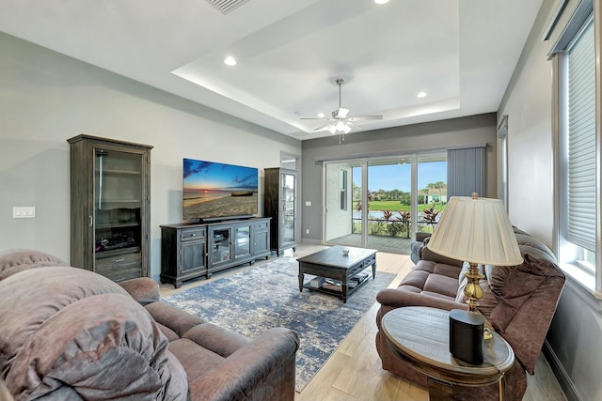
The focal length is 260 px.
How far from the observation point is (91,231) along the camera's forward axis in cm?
287

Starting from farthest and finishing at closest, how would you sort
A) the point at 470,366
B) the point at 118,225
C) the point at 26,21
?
the point at 118,225 > the point at 26,21 > the point at 470,366

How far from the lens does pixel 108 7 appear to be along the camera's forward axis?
2213mm

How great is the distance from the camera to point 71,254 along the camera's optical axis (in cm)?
305

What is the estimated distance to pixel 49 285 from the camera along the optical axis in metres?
0.76

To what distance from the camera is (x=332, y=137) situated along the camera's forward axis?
6633 millimetres

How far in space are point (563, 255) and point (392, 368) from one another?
1.45 metres

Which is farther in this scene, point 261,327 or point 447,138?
point 447,138

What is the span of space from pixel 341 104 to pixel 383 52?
1.77 meters

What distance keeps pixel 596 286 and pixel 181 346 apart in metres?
2.20

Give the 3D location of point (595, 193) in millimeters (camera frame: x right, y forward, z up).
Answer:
(1604, 1415, 36)

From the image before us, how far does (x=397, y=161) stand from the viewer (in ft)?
19.3

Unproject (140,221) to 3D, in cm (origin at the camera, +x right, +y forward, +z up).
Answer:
(-204, 331, -26)

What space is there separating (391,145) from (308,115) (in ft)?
6.50

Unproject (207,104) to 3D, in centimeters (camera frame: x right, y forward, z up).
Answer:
(-161, 448, 165)

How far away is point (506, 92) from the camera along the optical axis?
3.69m

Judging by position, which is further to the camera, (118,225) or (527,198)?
(118,225)

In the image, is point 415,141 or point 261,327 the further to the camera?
point 415,141

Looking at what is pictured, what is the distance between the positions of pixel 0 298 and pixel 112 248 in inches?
109

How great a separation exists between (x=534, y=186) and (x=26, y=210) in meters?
5.08

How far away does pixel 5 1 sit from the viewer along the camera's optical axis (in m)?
2.17

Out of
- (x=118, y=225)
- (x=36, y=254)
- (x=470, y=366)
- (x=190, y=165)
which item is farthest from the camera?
(x=190, y=165)

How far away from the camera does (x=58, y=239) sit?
2.96 m
